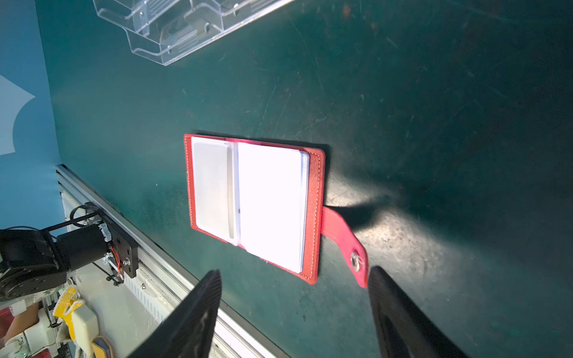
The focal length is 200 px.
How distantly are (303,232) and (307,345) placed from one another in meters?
0.108

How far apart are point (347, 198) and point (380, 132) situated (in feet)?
0.154

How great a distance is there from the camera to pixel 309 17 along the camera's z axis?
137 millimetres

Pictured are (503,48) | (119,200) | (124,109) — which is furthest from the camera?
(119,200)

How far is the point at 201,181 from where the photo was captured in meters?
0.213

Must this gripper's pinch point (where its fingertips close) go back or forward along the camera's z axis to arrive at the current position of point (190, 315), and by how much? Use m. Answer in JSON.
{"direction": "back", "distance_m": 0.018}

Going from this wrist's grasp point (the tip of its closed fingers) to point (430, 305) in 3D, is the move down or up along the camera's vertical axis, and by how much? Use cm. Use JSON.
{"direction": "down", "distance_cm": 2.9}

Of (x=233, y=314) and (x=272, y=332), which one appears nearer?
(x=272, y=332)

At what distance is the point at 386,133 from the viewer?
0.125 metres

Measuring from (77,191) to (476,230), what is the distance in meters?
0.700

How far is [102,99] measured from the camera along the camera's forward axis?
12.70 inches

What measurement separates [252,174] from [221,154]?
3.8cm

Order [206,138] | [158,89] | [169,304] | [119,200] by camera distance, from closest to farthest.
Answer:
[206,138] → [158,89] → [169,304] → [119,200]

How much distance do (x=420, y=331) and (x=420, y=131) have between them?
93 mm

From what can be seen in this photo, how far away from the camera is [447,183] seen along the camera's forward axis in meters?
0.113

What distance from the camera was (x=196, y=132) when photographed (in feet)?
0.712

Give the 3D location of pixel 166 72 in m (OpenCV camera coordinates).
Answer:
(-0.134, -0.105, 0.226)

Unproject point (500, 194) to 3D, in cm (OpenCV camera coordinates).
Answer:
(11.0, 1.1, 10.3)

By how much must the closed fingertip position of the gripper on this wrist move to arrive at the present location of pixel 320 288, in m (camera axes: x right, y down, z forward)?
(0.029, 0.040, 0.073)

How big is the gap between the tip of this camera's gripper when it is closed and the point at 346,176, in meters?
0.079

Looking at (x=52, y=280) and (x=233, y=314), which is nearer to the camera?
(x=233, y=314)

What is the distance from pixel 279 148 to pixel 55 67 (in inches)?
22.20

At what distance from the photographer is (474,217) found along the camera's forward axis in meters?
0.109

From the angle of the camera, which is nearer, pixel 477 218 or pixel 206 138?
pixel 477 218

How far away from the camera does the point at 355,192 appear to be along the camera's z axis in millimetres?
140

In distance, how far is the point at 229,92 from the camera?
0.184 metres

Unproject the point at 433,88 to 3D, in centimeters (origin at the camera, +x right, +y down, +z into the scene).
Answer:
(8.1, -4.3, 10.9)
